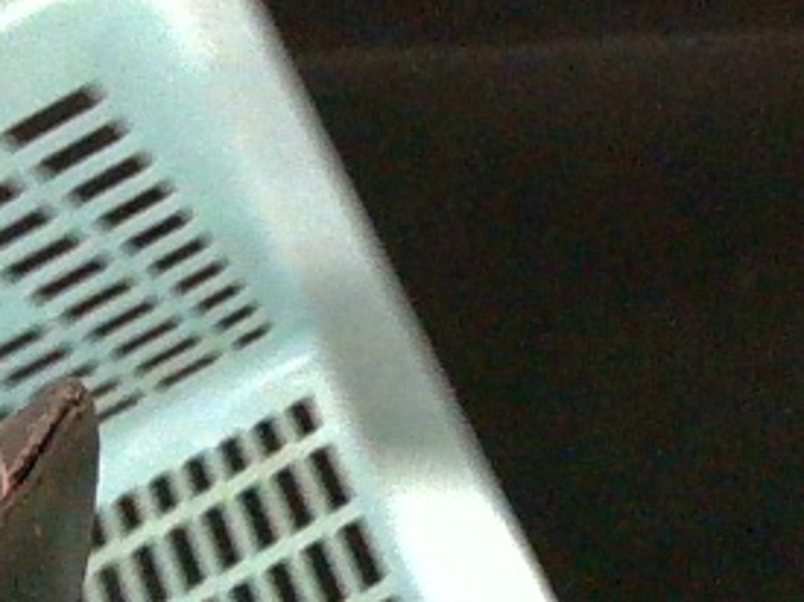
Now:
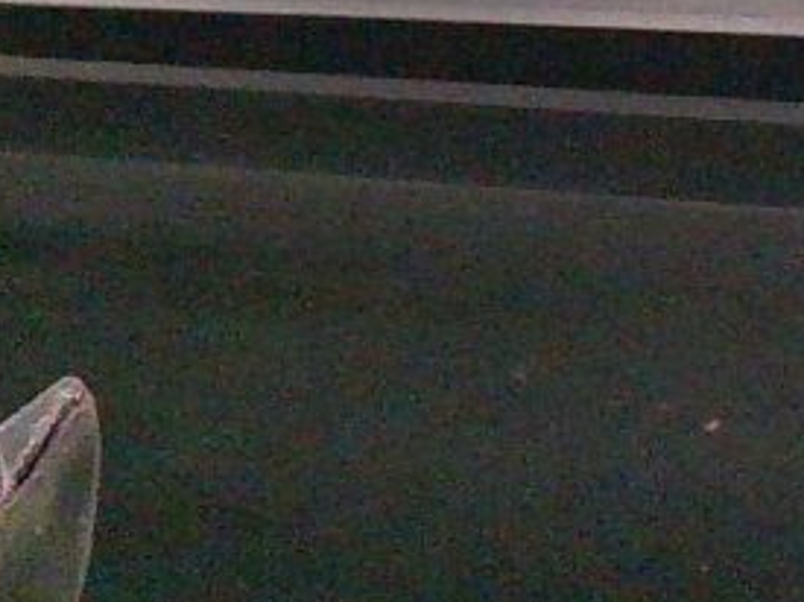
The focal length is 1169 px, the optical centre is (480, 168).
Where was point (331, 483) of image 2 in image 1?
[568, 438]
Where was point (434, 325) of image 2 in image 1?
[640, 228]
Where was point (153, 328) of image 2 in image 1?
hidden
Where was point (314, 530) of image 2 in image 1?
[561, 495]
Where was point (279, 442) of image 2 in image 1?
[503, 394]
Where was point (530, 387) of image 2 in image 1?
[759, 294]
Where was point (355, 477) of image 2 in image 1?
[591, 428]
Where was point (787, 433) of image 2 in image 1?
out of view
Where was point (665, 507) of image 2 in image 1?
out of view
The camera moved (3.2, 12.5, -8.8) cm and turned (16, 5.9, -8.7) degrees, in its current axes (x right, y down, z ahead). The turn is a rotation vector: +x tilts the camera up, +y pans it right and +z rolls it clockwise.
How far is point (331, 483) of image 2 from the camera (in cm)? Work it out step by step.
In image 1: (568, 438)
Lens distortion: small
Without the rotation = (568, 438) rotated by (-16, -5.9, 8.7) degrees = (377, 817)
Parallax in y = 817 − 483 = 334 px
Pixels from centre = 817 − 168 = 649 px
Depth = (focal length × move down − pixels from centre × move ahead) / parallax = (1169 × 12.5 − 649 × (-8.8)) / 334 = (14612.5 − (-5711.2)) / 334 = 20323.7 / 334 = 60.8 cm
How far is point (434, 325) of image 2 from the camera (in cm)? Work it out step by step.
In image 1: (640, 228)
Lens distortion: small
Without the rotation = (640, 228) rotated by (-16, -5.9, 8.7) degrees = (487, 582)
Parallax in y = 582 − 325 = 257 px
Pixels from centre = 582 − 168 = 414 px
Depth = (focal length × move down − pixels from centre × move ahead) / parallax = (1169 × 12.5 − 414 × (-8.8)) / 257 = (14612.5 − (-3643.2)) / 257 = 18255.7 / 257 = 71.0 cm
